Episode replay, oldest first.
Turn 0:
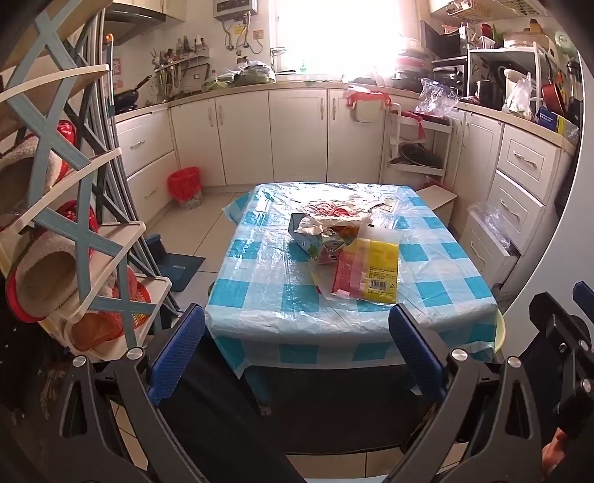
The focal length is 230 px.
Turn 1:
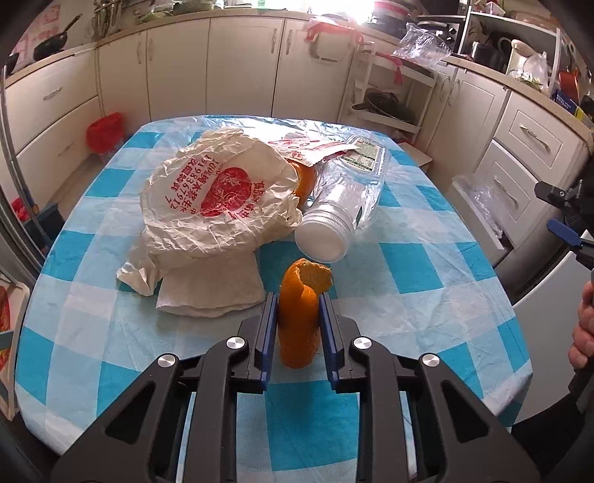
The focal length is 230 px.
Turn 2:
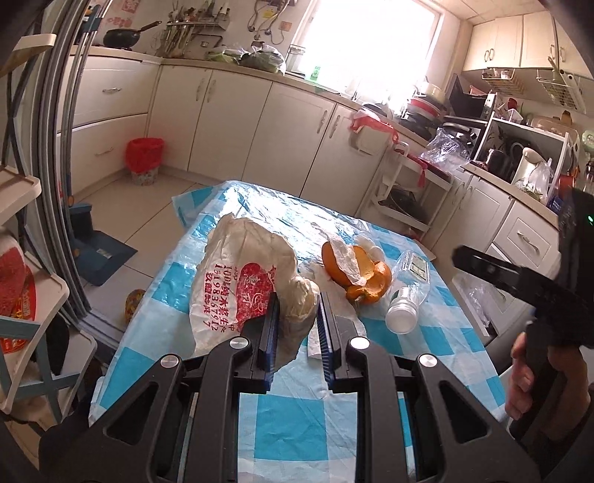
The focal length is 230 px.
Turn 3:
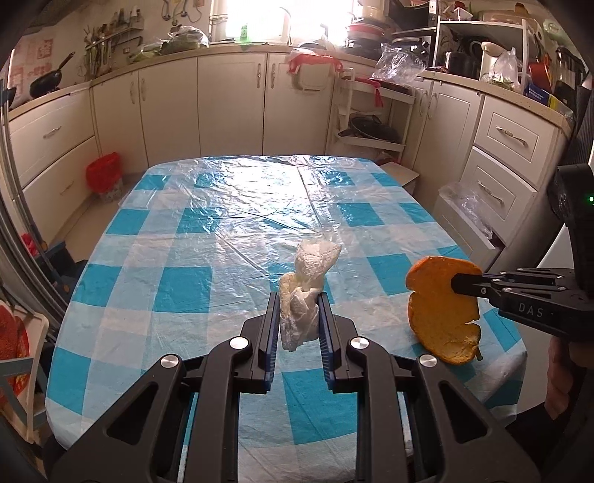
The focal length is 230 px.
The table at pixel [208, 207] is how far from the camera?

The camera's distance to the table at pixel [208, 207] comes out to 29.2 centimeters.

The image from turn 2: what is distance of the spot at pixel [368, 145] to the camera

The distance from the camera to the spot at pixel [368, 145] is 105.9 centimeters.

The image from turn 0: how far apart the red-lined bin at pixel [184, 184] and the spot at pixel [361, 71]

The segment joining the red-lined bin at pixel [184, 184] and the spot at pixel [361, 71] has a length of 156.9 centimeters.

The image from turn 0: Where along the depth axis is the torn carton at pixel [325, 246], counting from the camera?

In camera coordinates, the torn carton at pixel [325, 246] has a depth of 35.5 centimeters.

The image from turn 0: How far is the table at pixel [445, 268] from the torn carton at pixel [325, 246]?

The actual distance between the table at pixel [445, 268] and the torn carton at pixel [325, 246] is close to 23.8 centimeters.

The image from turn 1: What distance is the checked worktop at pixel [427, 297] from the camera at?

The distance between the lens and the checked worktop at pixel [427, 297] is 16.5 centimeters.

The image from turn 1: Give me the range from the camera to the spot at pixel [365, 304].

Relative to the camera, the spot at pixel [365, 304] sits at a depth of 15.6 centimeters.

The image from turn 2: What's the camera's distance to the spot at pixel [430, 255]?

The depth at the spot at pixel [430, 255] is 100.9 centimeters.

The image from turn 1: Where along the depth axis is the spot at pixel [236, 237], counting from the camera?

The spot at pixel [236, 237] is at a depth of 13.3 centimeters.

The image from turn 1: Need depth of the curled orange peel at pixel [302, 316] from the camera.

In camera coordinates, the curled orange peel at pixel [302, 316] has a depth of 10.0 centimeters.

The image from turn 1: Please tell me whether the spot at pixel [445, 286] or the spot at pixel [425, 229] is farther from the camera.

Of the two, the spot at pixel [445, 286] and the spot at pixel [425, 229], the farther is the spot at pixel [425, 229].

